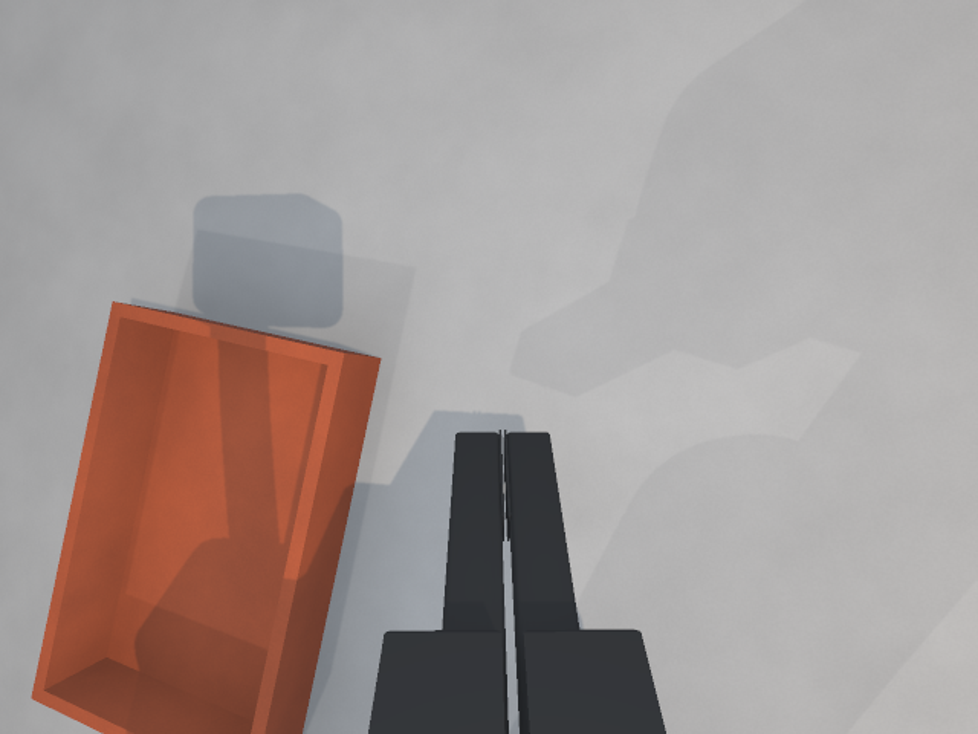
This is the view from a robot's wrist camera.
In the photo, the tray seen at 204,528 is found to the left of the gripper.
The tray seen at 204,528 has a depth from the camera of 21 centimetres.
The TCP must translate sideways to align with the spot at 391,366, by 4 centimetres left.
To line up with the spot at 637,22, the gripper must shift right.
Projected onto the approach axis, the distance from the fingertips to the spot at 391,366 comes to 4 centimetres.
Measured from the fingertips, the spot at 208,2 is 23 centimetres away.
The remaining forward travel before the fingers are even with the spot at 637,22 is 10 centimetres.
